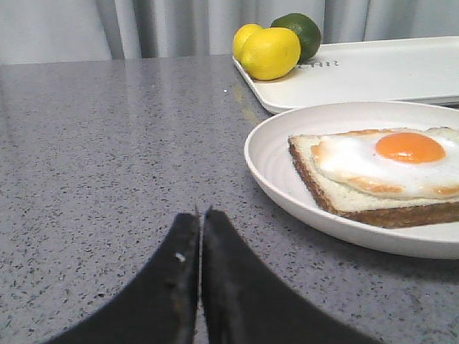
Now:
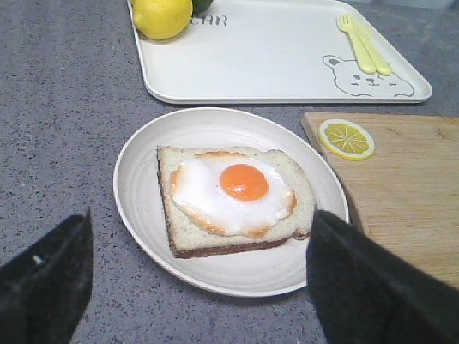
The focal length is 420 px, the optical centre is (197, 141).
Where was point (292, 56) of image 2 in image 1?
[422, 76]
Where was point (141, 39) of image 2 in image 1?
[251, 79]
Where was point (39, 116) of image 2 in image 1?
[159, 136]
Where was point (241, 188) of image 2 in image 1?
[408, 153]
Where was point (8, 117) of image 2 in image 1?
[129, 139]
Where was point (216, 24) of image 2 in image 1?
[327, 66]
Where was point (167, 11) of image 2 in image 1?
[276, 46]
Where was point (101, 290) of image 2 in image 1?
hidden
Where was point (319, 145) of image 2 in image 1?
out of view
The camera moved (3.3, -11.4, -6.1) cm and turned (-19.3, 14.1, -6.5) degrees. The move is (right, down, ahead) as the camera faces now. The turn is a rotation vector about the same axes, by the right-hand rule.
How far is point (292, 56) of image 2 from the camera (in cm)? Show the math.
In image 1: (422, 76)
Lens distortion: small
With the camera's turn undone = (422, 76) rotated by (19.3, -14.1, 6.5) degrees = (331, -47)
Disparity in y = -47 − 56 = -103 px
Pixels from centre = -47 − 141 = -188 px
Depth = (focal length × move down − pixels from centre × move ahead) / disparity = (420 × (-11.4) − (-188) × (-6.1)) / (-103) = (-4788 − 1146.8) / (-103) = -5934.8 / (-103) = 57.6 cm
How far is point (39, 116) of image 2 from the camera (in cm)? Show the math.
In image 1: (159, 136)
Lens distortion: small
With the camera's turn undone = (159, 136) rotated by (19.3, -14.1, 6.5) degrees = (53, -28)
Disparity in y = -28 − 116 = -144 px
Pixels from centre = -28 − 141 = -169 px
Depth = (focal length × move down − pixels from centre × move ahead) / disparity = (420 × (-11.4) − (-169) × (-6.1)) / (-144) = (-4788 − 1030.9) / (-144) = -5818.9 / (-144) = 40.4 cm
